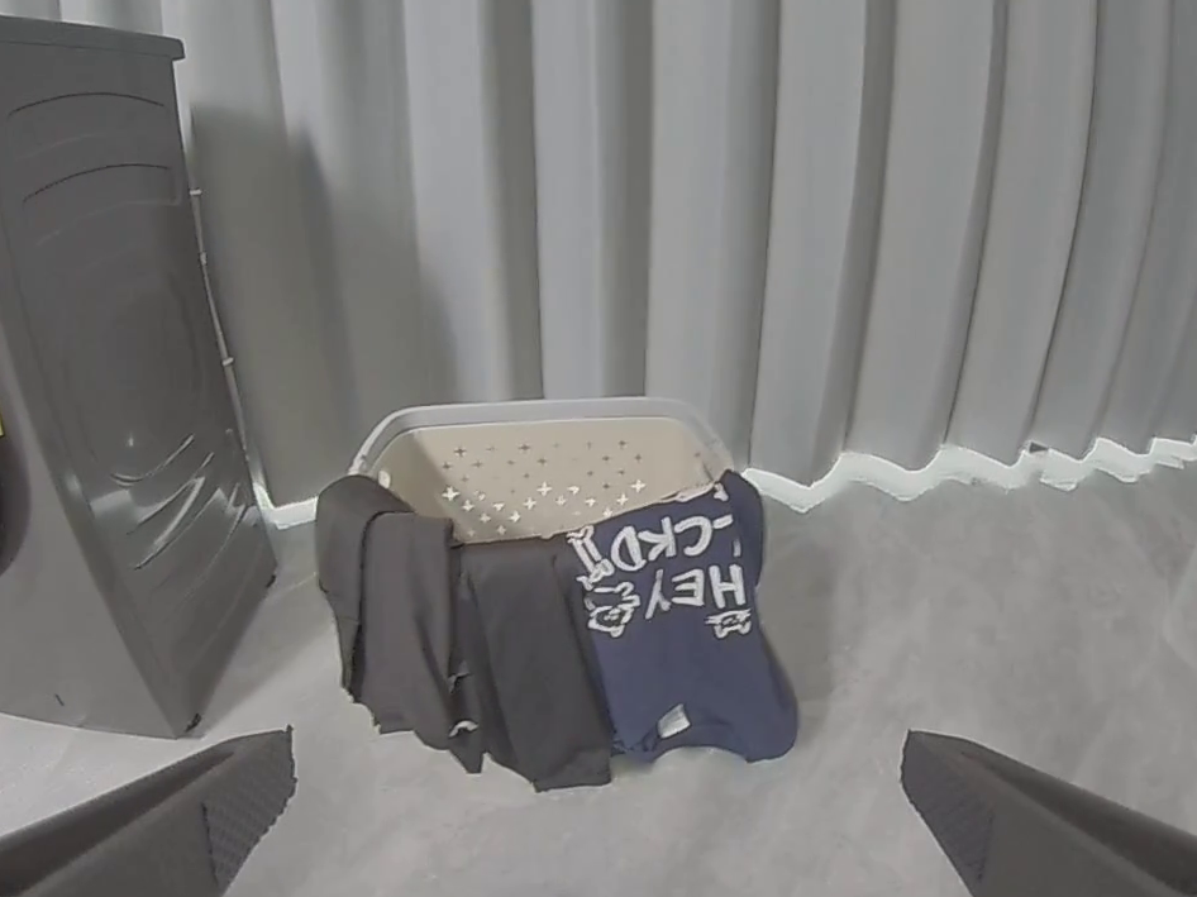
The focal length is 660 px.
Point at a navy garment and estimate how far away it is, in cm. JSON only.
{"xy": [671, 575], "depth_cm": 56.5}
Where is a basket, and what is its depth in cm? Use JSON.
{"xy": [485, 467], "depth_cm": 81.7}
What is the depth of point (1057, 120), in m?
0.96
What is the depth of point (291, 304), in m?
1.06
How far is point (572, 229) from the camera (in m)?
1.02
